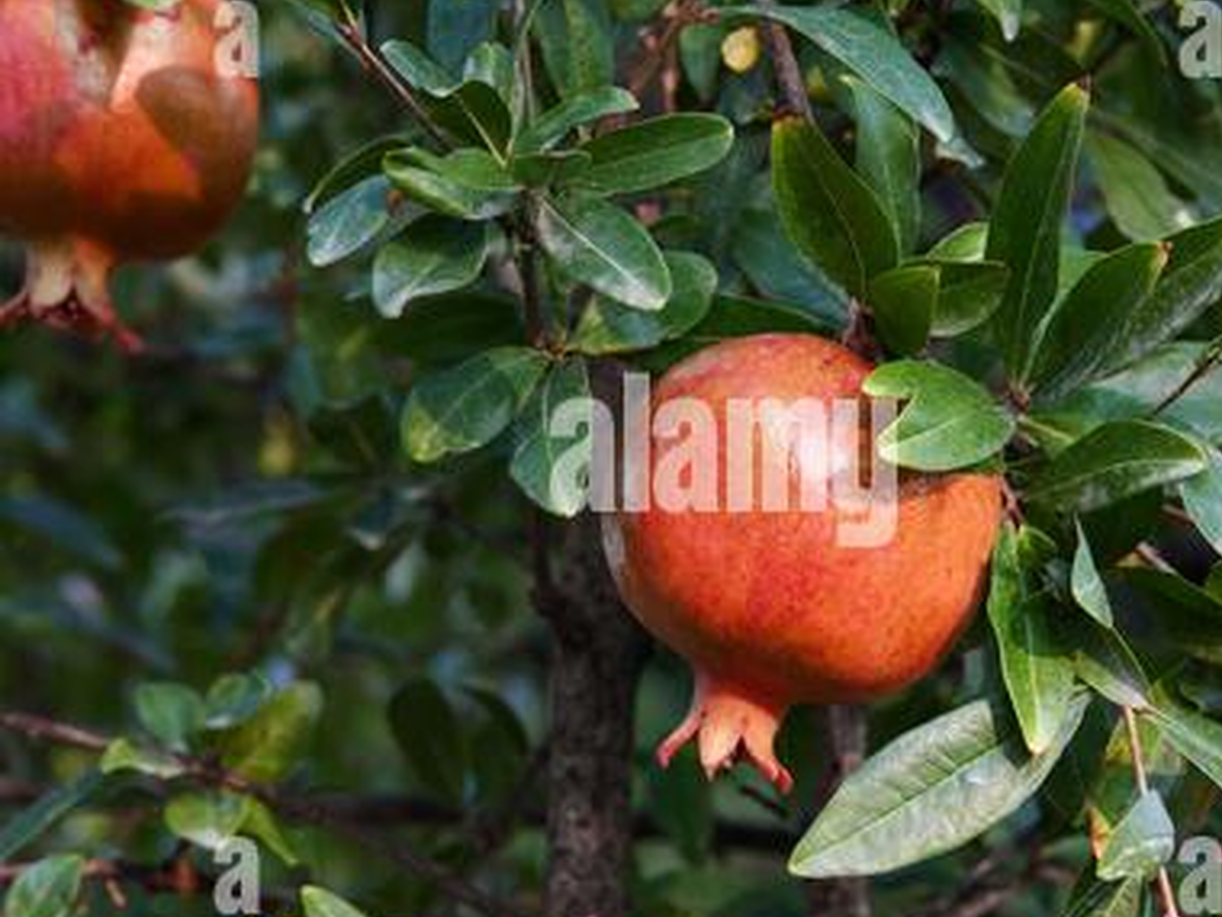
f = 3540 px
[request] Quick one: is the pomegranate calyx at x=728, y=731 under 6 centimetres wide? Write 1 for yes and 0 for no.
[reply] 1
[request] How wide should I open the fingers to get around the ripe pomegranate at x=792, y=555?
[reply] 8.1 centimetres
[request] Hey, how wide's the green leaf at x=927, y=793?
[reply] 2.7 centimetres
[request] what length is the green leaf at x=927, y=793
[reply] 7.4 centimetres
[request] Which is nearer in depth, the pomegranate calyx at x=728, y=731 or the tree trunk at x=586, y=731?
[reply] The pomegranate calyx
